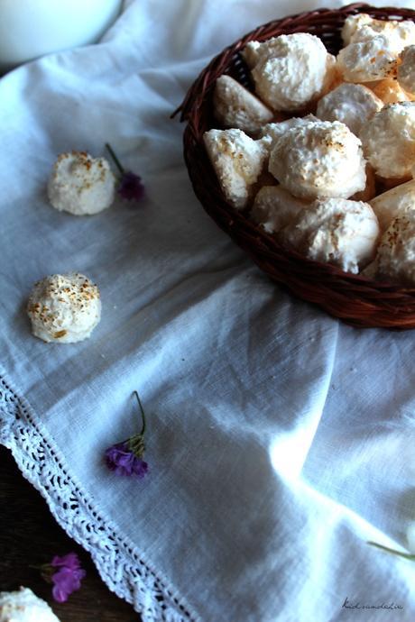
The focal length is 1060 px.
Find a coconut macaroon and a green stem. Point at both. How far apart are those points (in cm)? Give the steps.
Coconut macaroon: pixel (335, 233), depth ~ 49.4 cm
Green stem: pixel (142, 413), depth ~ 51.5 cm
Difference in the image plane ~ 12.5 cm
Depth difference = 51.5 - 49.4 = 2.1 cm
Straight-line distance = sqrt(difference in the image plane**2 + depth difference**2) = sqrt(12.5**2 + 2.1**2) = 12.7 cm
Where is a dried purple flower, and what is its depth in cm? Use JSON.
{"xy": [129, 452], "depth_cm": 50.1}
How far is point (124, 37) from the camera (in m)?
0.659
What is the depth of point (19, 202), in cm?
59.8
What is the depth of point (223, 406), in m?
0.515
